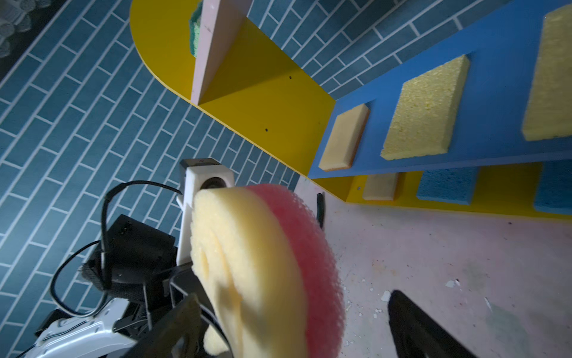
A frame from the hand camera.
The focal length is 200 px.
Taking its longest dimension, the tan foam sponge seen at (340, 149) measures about 121 millimeters.
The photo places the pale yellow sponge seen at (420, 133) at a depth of 245 millimeters.
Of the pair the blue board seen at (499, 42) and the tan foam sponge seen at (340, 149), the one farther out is the tan foam sponge.
